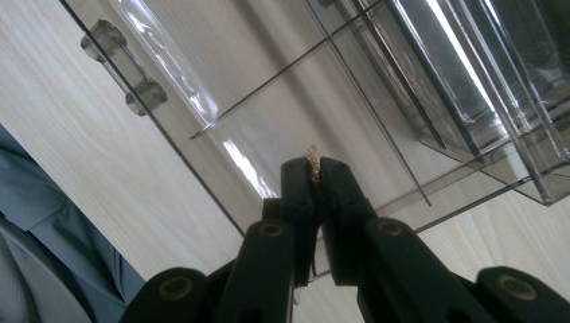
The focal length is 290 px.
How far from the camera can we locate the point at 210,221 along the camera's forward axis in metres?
0.218

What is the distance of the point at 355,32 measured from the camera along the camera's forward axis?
17.7 cm

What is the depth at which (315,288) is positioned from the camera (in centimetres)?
23.0

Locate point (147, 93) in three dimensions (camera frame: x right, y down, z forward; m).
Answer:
(-0.050, -0.025, 0.107)

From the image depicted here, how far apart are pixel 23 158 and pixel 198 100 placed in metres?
0.197

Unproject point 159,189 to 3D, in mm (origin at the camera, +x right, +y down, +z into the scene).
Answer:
(-92, 20, 214)

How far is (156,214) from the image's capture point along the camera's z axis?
0.219 metres

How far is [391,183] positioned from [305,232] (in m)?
0.141

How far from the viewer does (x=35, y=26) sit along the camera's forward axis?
0.615 ft

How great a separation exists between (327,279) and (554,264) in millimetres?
166

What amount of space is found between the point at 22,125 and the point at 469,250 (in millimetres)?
337

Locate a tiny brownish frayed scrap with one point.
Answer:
[311,156]

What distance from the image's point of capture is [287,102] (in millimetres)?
191

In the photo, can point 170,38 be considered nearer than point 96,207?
Yes

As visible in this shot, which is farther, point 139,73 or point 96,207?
point 96,207

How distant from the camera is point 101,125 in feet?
0.667

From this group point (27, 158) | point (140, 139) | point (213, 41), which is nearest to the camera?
point (213, 41)

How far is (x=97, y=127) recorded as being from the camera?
0.204 m
